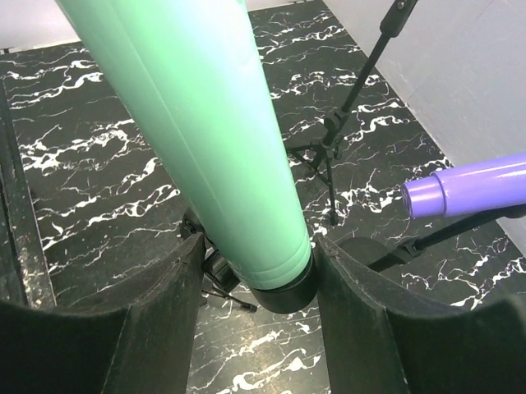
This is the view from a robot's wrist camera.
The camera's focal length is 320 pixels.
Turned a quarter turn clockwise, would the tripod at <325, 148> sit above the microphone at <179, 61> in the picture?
no
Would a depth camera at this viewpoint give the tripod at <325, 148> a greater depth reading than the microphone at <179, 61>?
yes
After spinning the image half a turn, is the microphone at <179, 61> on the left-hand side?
no
